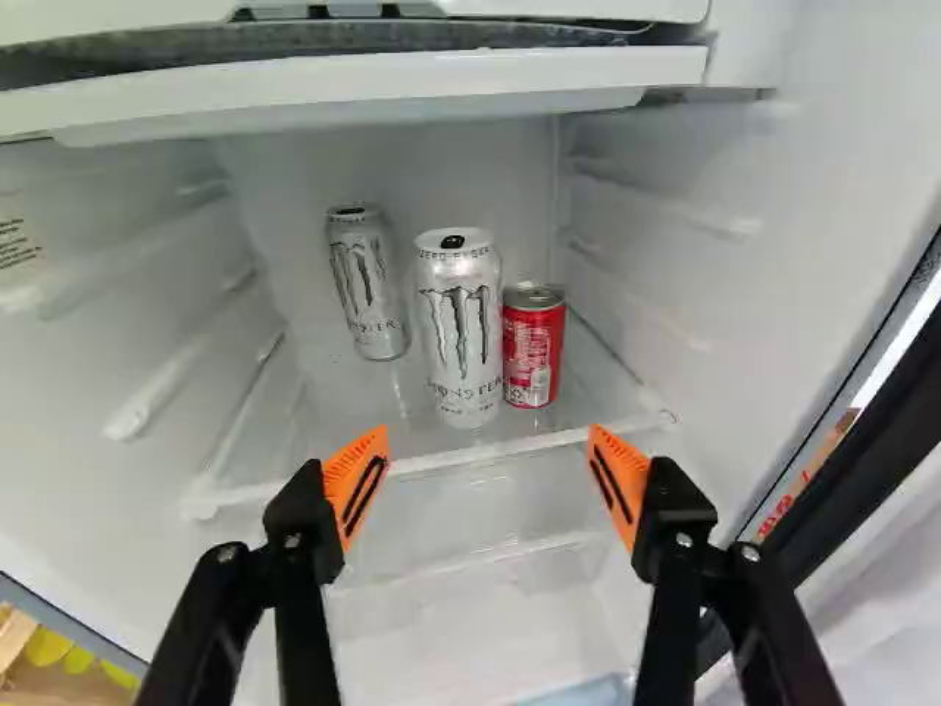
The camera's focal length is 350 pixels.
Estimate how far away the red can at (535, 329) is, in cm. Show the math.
Actual size: about 11.1 cm
Edges: (535, 283), (535, 408)
Size in the image = 408 - 283 = 125 px
Depth = focal length * actual size / size in the image = 350 * 11.1 / 125 = 31.1 cm
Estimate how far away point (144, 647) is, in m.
0.205
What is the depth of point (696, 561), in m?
0.108
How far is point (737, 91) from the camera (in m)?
0.202
